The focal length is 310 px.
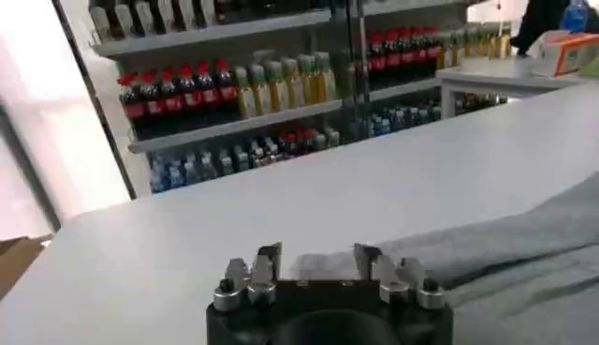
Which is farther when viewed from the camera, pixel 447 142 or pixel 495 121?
pixel 495 121

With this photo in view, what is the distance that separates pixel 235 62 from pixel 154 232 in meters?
1.282

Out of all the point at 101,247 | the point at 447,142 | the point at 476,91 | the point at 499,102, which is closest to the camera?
the point at 101,247

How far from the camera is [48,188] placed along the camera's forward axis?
170.5 cm

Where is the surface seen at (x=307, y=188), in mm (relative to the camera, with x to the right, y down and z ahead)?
(10, 18, 451)

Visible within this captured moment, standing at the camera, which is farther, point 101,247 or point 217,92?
point 217,92

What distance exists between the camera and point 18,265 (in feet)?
4.973

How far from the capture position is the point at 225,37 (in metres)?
1.446

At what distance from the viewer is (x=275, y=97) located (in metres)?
1.299

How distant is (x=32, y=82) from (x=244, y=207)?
69.09 inches

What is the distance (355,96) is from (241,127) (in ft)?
1.584

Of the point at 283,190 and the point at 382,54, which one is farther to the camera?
the point at 382,54

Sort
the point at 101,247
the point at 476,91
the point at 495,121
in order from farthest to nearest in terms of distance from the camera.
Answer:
the point at 476,91 > the point at 495,121 > the point at 101,247

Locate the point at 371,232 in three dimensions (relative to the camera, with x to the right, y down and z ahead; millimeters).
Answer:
(76, 60, 331)

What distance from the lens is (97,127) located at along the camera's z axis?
5.496ft

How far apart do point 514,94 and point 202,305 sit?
45.49 inches

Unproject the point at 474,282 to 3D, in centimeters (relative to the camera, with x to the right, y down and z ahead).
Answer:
(14.1, 8.6, 24.9)

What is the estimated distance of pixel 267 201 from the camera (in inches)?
17.10

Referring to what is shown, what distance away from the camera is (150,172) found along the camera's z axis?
1.433m

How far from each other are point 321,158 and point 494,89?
0.873m

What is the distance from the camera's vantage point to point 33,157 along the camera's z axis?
5.369ft

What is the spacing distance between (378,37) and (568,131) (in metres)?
1.050

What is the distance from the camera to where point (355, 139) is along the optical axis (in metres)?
1.348
